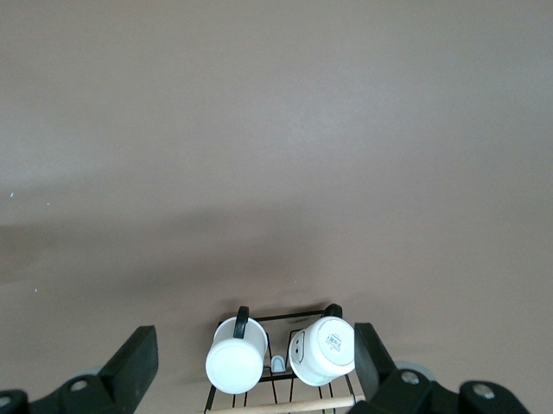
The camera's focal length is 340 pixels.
Input: need to line up on the cup seen at (235, 358), how much each way
[A] left: 5.1 centimetres, down: 20.1 centimetres [B] right: 5.1 centimetres, down: 20.1 centimetres [C] left: 5.1 centimetres, up: 20.1 centimetres [D] right: 5.1 centimetres, up: 20.1 centimetres
Output: [A]
Input: Tell me whether the jaws would still fall short of the cup seen at (235, 358) once pushed 20 centimetres along their axis.
[A] No [B] Yes
Output: [B]
